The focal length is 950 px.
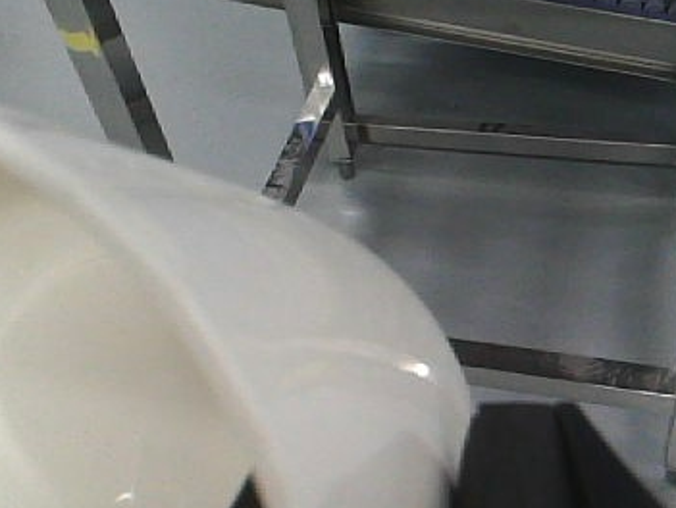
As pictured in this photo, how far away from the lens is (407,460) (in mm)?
97

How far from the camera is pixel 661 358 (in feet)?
4.026

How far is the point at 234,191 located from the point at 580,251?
1.300 metres

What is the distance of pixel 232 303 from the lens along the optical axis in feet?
0.293

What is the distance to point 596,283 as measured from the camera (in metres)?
1.325

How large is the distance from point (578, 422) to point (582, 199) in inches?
54.41

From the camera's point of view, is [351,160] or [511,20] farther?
[351,160]

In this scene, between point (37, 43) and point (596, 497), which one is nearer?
point (596, 497)

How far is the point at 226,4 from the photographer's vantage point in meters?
1.934

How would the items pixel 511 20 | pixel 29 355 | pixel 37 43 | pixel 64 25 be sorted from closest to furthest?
pixel 29 355 < pixel 64 25 < pixel 511 20 < pixel 37 43

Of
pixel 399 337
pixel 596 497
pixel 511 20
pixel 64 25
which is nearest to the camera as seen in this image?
pixel 596 497

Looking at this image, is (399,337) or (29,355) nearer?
(399,337)

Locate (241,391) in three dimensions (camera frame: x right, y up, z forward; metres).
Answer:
(-0.008, -0.011, 0.080)

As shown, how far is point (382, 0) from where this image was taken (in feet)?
4.578

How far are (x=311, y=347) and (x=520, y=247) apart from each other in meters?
1.332

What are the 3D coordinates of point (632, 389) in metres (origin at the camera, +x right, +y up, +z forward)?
(0.325, -0.150, 1.035)

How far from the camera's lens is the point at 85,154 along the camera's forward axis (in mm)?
99

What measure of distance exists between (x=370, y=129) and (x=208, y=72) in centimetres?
39.1

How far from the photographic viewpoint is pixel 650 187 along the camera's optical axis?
143.0 centimetres

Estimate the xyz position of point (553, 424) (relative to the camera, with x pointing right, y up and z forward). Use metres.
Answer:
(0.024, -0.019, 0.104)

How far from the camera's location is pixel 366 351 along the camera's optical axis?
0.340ft

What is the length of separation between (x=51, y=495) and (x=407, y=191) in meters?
1.383

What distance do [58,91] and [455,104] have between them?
74.0 cm
